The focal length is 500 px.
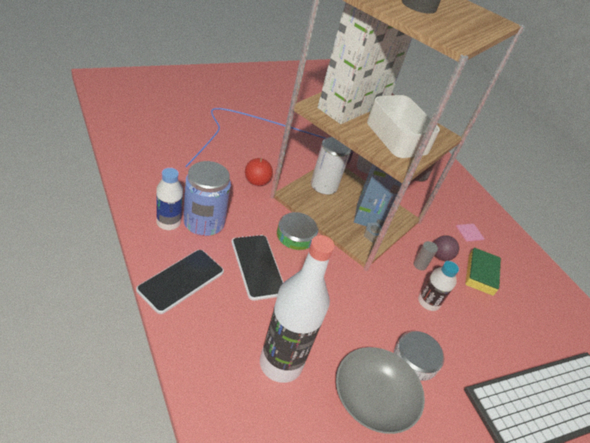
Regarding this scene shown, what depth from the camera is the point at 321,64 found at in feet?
5.410

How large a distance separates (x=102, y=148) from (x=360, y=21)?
65.3 centimetres

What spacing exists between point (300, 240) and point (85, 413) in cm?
97.9

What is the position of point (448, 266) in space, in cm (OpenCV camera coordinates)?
(28.7, 8.5, 94.2)

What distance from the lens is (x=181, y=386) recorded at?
2.596 feet

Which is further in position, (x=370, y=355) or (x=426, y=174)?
(x=426, y=174)

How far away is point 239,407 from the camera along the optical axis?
0.786 metres

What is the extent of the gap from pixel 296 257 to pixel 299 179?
23.8 cm

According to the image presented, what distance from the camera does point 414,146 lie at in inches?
35.92

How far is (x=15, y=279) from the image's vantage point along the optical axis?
1793 mm

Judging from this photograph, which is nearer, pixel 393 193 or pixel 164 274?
pixel 164 274

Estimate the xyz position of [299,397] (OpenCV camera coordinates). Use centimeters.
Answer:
(0.8, 28.6, 81.7)

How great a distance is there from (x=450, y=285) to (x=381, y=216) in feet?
0.727

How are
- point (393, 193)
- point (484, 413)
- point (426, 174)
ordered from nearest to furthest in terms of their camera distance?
1. point (484, 413)
2. point (393, 193)
3. point (426, 174)

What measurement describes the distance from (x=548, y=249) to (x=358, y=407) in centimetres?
204.7

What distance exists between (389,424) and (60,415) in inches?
44.47

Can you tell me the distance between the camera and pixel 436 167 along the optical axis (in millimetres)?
1361

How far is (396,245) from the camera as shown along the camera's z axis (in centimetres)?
111.4

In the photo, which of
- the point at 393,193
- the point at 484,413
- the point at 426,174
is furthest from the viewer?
the point at 426,174

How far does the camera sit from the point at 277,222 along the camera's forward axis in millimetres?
1091

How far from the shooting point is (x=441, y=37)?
0.748 m

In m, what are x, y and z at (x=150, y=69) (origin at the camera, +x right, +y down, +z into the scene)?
(-0.409, -0.432, 1.424)
